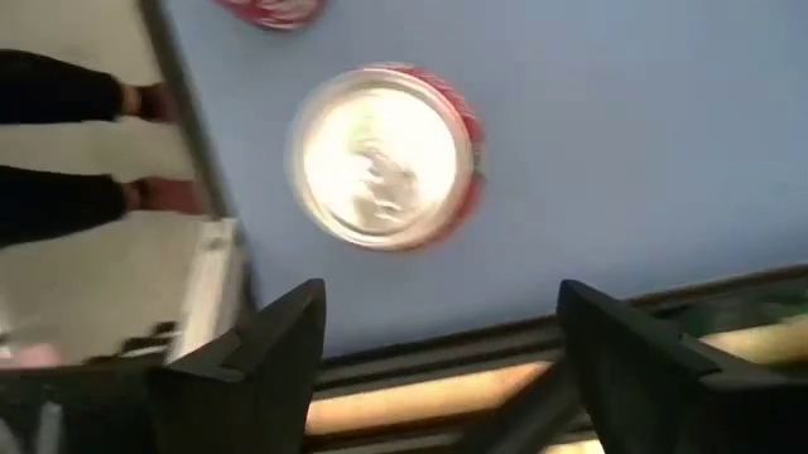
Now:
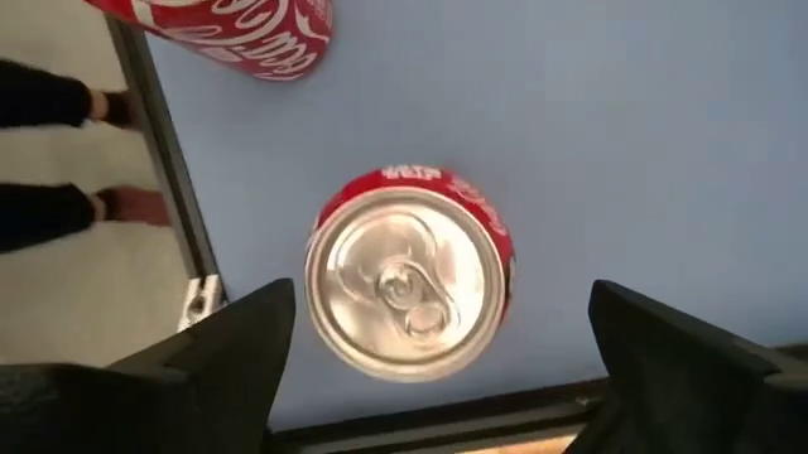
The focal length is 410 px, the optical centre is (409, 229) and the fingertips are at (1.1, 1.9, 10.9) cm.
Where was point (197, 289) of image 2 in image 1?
[215, 230]
